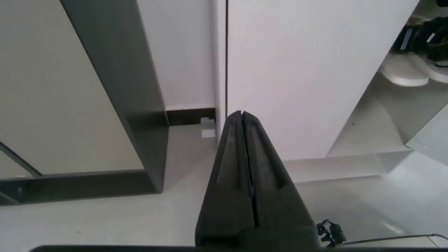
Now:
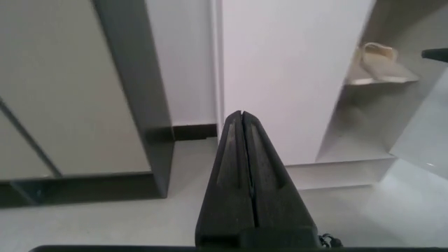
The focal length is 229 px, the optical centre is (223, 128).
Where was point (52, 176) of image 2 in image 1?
[31, 176]
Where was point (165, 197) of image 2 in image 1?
[160, 191]
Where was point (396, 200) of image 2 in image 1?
[405, 191]
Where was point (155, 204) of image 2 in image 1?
[150, 199]
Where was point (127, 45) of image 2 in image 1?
[103, 26]
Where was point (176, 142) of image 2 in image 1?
[171, 127]
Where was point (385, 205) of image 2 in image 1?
[393, 197]
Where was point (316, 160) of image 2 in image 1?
[327, 155]
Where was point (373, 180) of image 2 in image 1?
[383, 171]
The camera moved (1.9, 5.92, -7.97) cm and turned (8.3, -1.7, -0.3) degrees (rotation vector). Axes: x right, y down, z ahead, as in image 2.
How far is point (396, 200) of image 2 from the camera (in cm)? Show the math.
Match in image 1: (405, 191)
Lens distortion: small
With the camera's turn undone = (405, 191) rotated by (-8.3, 1.7, 0.3) degrees = (426, 232)
Shift in y = 232 - 200 = 32 px
Pixels from centre = 232 - 128 = 104 px
Depth = (focal length · move down - pixels from centre · move ahead) / shift = (229 · 5.92 - 104 · (-7.97)) / 32 = (1355.68 - (-828.88)) / 32 = 2184.56 / 32 = 68.3 cm
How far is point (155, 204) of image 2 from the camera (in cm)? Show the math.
Match in image 1: (150, 199)
Lens distortion: small
With the camera's turn undone = (150, 199) rotated by (-8.3, 1.7, 0.3) degrees = (153, 236)
Shift in y = 236 - 204 = 32 px
Pixels from centre = 236 - 128 = 108 px
Depth = (focal length · move down - pixels from centre · move ahead) / shift = (229 · 5.92 - 108 · (-7.97)) / 32 = (1355.68 - (-860.76)) / 32 = 2216.44 / 32 = 69.3 cm
